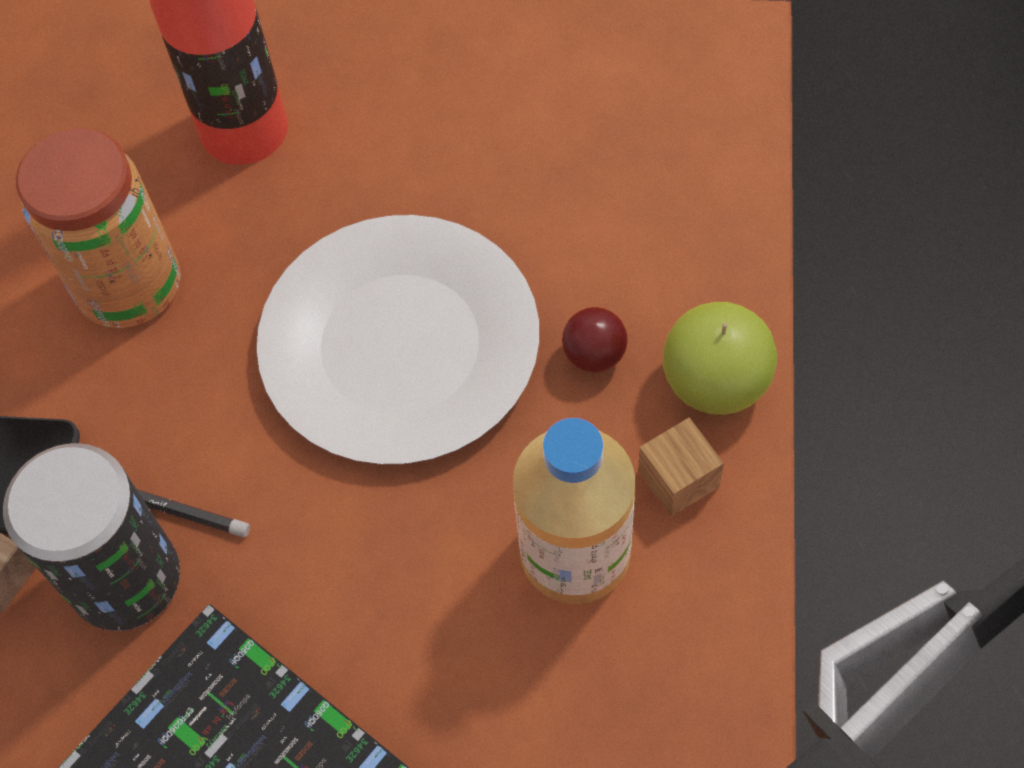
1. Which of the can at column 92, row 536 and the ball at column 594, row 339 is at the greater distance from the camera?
The ball.
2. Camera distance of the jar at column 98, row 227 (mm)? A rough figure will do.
900mm.
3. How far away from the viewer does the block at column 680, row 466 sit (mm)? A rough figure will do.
900mm.
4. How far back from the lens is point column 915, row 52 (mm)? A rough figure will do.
2053mm.
